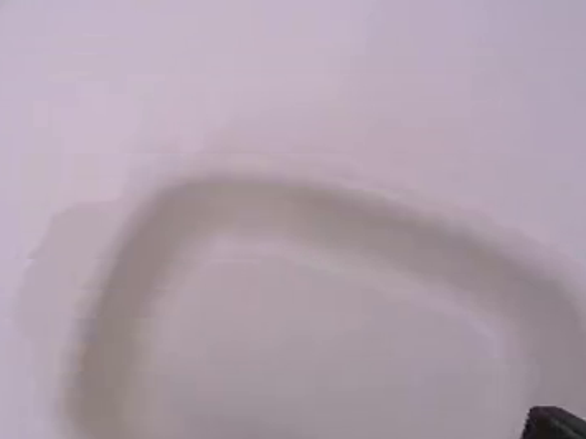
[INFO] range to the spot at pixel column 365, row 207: 271 millimetres
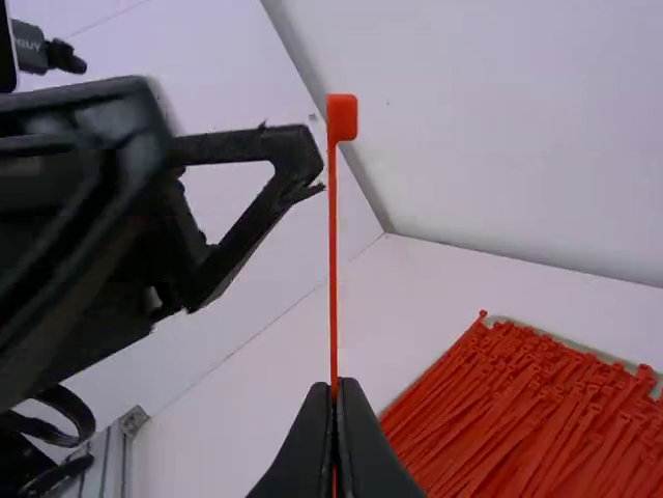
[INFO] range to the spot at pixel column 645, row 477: 305 millimetres
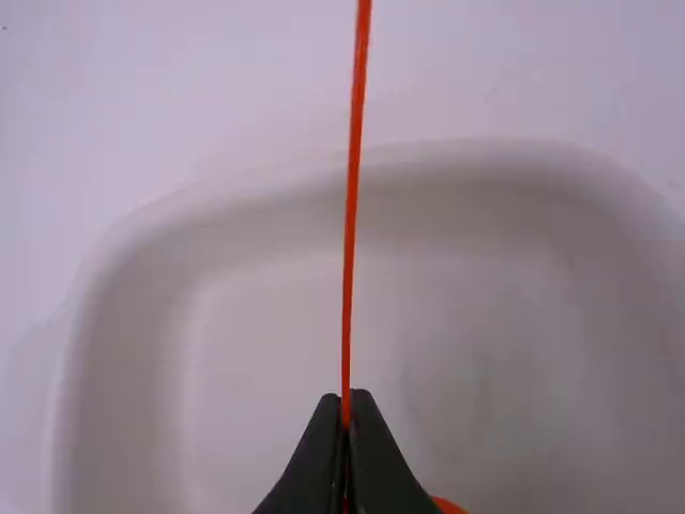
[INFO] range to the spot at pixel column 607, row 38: 155 millimetres
